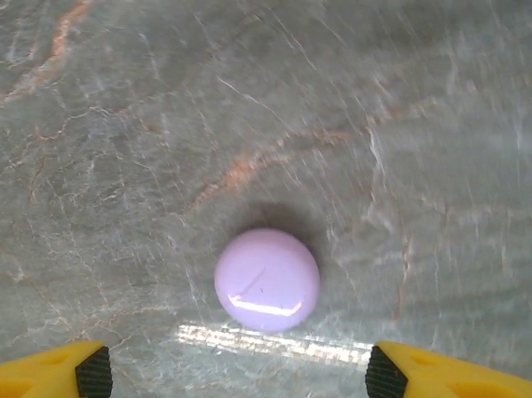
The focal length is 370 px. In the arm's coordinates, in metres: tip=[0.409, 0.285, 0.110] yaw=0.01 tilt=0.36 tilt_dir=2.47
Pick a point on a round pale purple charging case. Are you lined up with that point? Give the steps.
Round pale purple charging case: pixel (267, 277)
Going straight down, the gripper lands at: (283, 266)
Error right in the image ≈ -0.007 m
Error up in the image ≈ -0.006 m
Image right, in the arm's axes = (cos(yaw), sin(yaw)) = (cos(0.01), sin(0.01)) = (1.000, 0.010)
Image up, in the arm's axes = (-sin(yaw), cos(yaw)) = (-0.010, 1.000)
Move = error right × image right + error up × image up = -0.007 × (1.000, 0.010) + (-0.006) × (-0.010, 1.000) = (-0.007, -0.006) m
New position = tip + move = (0.409, 0.285) + (-0.007, -0.006) = (0.402, 0.279) m
Length of the move = √((-0.007)² + (-0.006)²) = 0.009 m
Lined up (within 0.02 m)? 0.009 < 0.02, so yes
